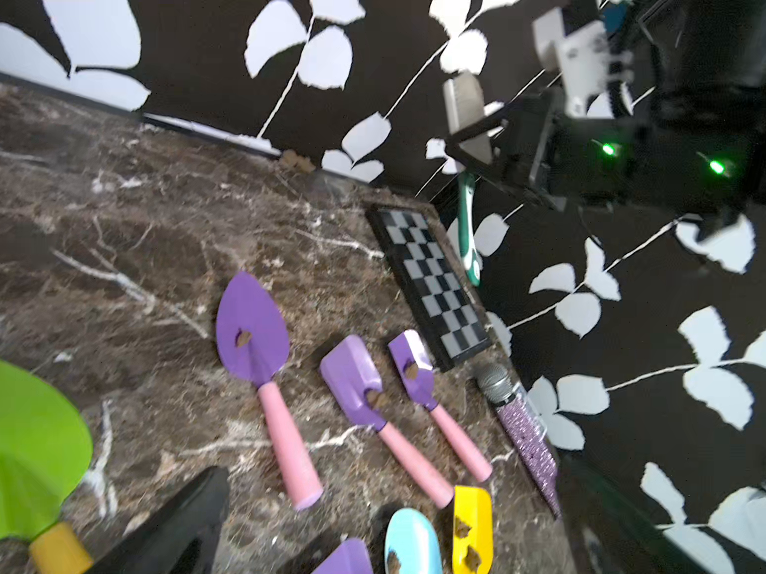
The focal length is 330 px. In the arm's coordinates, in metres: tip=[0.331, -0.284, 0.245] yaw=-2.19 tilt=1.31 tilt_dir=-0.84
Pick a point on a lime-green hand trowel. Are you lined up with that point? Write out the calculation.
Lime-green hand trowel: pixel (4, 434)
Going straight down, the gripper lands at: (174, 562)
Offset right in the picture ≈ -0.116 m
Offset up in the picture ≈ 0.050 m
Picture right, in the arm's axes = (cos(yaw), sin(yaw)) = (cos(-2.19), sin(-2.19)) = (-0.580, -0.814)
Picture up, in the arm's axes = (-sin(yaw), cos(yaw)) = (0.814, -0.580)
Move = offset right * picture right + offset up * picture up = -0.116 * (-0.580, -0.814) + 0.050 * (0.814, -0.580) = (0.108, 0.065) m
Goal = tip + move = (0.331, -0.284) + (0.108, 0.065) = (0.439, -0.219) m
Distance to move = sqrt(0.108^2 + 0.065^2) = 0.126 m
Lined up (within 0.02 m)? 0.126 >= 0.02, so no
